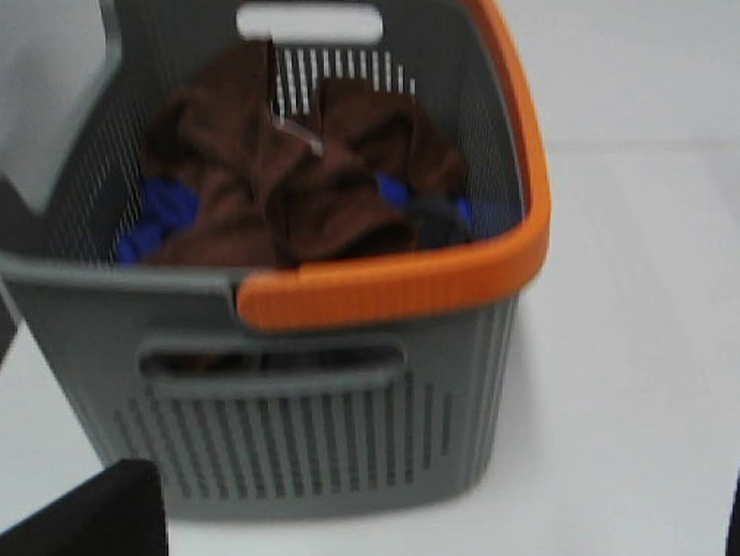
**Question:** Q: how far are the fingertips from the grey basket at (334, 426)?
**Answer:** 25.7 cm

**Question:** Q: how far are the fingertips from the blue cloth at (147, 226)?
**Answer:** 43.4 cm

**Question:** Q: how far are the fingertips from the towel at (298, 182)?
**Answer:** 35.5 cm

